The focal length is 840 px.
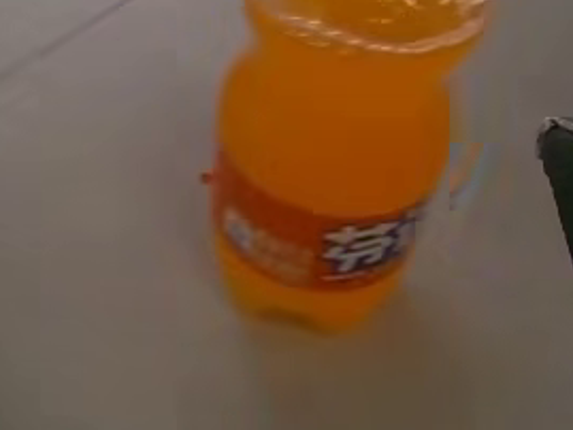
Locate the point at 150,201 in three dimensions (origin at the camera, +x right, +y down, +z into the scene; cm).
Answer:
(-4.2, -0.4, 25.8)

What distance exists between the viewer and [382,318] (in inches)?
9.65

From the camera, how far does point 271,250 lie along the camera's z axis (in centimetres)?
22.2

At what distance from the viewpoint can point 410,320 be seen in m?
0.25

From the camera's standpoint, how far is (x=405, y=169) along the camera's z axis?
197 mm

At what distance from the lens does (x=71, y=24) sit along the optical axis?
306mm

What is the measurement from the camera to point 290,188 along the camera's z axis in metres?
0.20

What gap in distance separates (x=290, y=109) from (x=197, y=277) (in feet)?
0.24

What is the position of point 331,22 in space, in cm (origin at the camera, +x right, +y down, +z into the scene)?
(0.9, -3.9, 17.1)

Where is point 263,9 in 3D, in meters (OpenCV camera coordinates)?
(-0.005, -0.044, 0.178)

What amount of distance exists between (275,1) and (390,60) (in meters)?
0.03

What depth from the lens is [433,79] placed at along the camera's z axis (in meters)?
0.18

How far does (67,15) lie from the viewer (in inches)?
12.13

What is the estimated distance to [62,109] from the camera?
10.94 inches
